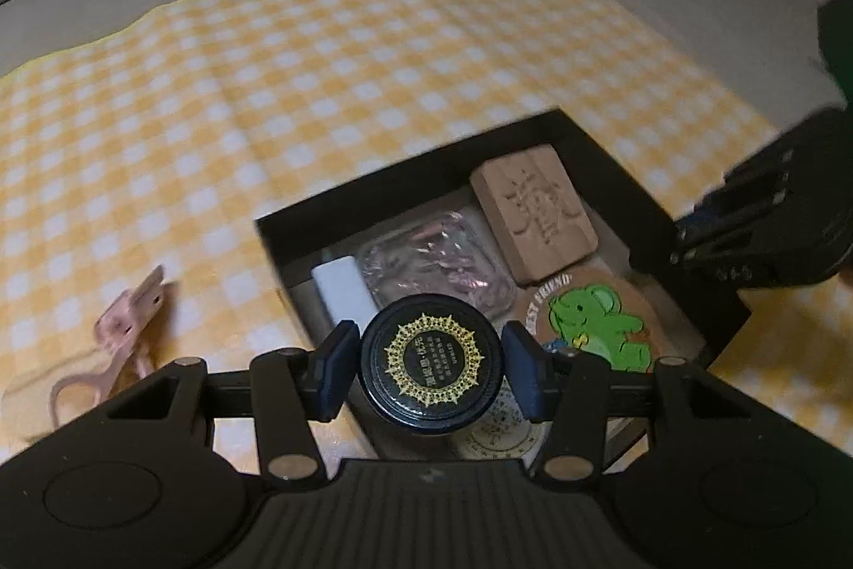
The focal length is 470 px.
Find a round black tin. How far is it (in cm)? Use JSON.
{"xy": [430, 363], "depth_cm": 13.4}
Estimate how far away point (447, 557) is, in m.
0.045
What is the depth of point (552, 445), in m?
0.067
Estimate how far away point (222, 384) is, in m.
0.093
